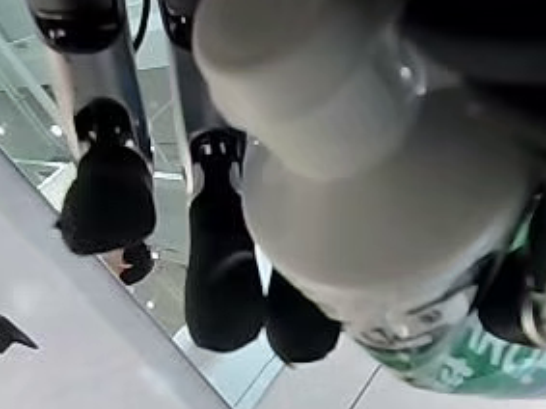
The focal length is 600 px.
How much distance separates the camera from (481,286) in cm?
8.9

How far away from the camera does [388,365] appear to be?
0.106 m

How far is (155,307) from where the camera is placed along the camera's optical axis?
694mm

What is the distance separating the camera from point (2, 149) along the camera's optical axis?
0.566m

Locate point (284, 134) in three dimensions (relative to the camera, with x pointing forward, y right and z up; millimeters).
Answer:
(67, 1, 8)

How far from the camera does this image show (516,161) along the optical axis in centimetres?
7.1

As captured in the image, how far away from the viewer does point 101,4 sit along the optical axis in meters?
0.104

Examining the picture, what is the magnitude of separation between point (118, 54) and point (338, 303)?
67 mm

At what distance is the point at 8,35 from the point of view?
561mm

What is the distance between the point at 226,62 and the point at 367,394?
980 millimetres

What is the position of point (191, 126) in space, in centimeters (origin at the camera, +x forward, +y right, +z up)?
(13.7, -1.8, 1.7)

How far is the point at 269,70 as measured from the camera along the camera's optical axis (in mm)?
60

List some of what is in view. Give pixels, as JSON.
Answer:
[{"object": "box", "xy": [492, 357]}]

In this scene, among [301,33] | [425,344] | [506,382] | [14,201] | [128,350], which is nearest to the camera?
[301,33]

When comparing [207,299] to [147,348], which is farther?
[147,348]

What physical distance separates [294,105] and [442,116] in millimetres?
19

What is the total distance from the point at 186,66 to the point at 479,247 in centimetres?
7.7

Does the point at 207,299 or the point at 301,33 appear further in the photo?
the point at 207,299
